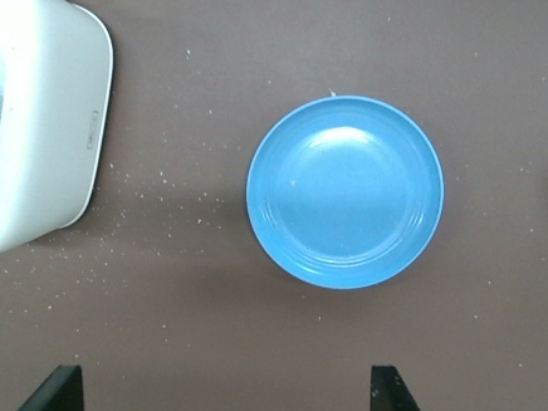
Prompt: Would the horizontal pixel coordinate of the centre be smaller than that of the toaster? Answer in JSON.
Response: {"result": "no"}

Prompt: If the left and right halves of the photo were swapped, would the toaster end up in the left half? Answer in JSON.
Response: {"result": "no"}

